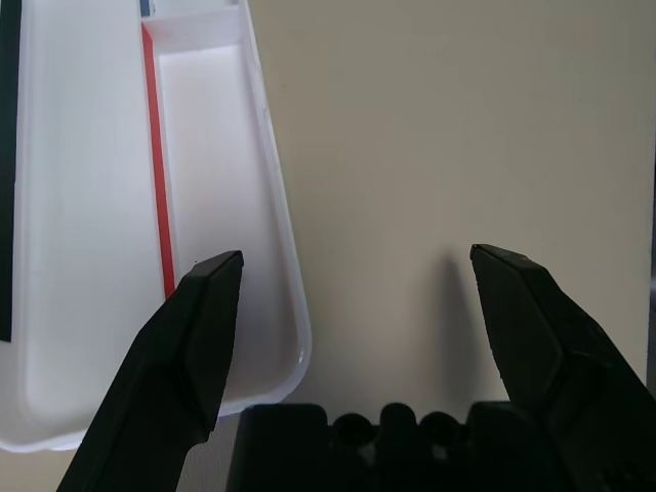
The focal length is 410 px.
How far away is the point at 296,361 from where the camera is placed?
0.404 ft

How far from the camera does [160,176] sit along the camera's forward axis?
0.137 meters

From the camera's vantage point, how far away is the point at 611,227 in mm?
148

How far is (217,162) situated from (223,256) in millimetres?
43

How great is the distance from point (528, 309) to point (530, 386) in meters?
0.017

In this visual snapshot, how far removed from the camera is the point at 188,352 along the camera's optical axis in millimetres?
78

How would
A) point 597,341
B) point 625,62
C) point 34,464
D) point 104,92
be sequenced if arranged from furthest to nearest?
point 625,62 > point 104,92 > point 34,464 > point 597,341

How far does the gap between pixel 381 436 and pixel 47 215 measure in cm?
12.0

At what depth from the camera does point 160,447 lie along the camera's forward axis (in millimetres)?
74

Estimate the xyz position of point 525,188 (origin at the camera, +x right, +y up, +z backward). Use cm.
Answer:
(7.4, 2.3, -15.1)

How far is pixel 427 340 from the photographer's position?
13.1 cm

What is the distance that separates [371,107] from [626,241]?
10.6cm

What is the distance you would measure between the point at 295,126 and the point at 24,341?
0.110m

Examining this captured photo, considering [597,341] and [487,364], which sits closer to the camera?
[597,341]

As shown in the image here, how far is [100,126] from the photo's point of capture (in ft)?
0.444

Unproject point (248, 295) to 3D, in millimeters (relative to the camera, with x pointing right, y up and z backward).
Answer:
(-25, -15, -127)

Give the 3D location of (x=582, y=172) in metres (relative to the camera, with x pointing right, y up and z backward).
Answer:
(0.098, 0.030, -0.155)

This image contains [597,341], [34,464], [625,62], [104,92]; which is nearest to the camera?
[597,341]

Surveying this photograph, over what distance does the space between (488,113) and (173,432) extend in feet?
0.506

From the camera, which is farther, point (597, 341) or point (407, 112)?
point (407, 112)

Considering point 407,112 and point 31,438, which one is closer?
point 31,438

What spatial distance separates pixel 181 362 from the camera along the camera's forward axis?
0.076 m

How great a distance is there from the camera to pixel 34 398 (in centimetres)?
11.1
